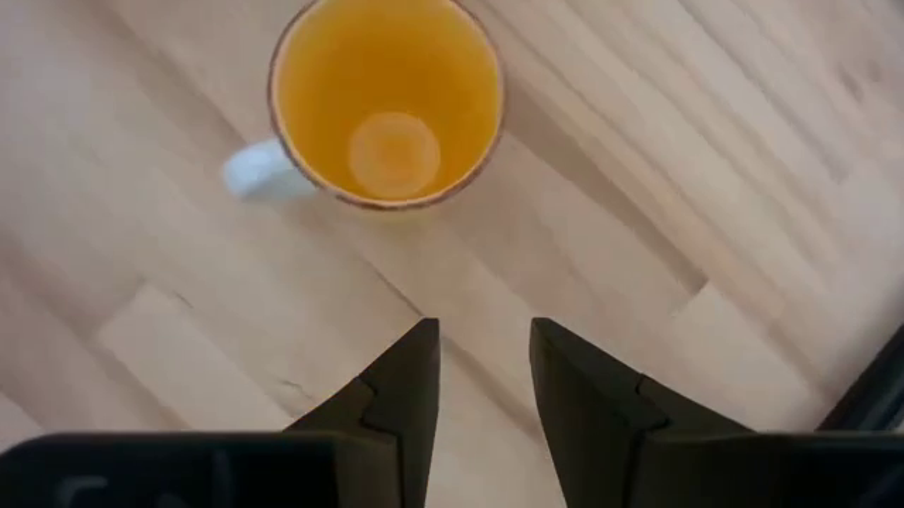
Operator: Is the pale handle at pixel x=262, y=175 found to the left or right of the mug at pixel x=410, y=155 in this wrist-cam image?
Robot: Left.
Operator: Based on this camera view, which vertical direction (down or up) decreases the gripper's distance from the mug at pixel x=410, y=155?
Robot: Up.
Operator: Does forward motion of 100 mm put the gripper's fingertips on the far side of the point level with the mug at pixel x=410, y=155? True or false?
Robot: False.
